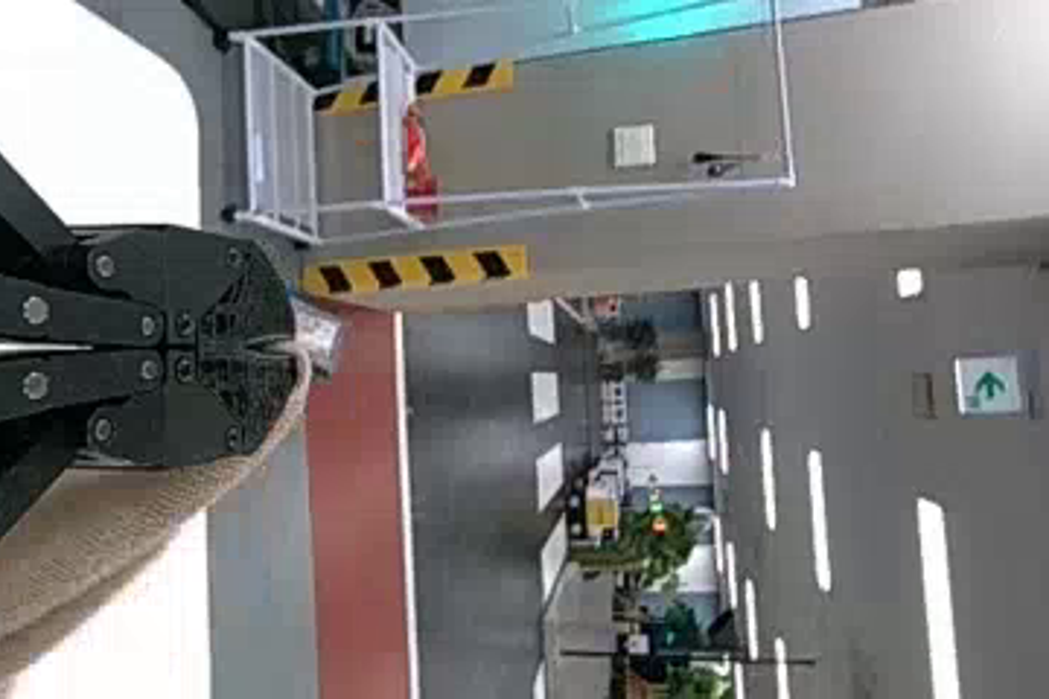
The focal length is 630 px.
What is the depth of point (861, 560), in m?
4.821
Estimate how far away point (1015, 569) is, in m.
2.742
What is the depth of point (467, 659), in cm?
387.7
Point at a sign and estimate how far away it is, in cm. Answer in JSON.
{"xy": [989, 374], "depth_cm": 253.6}
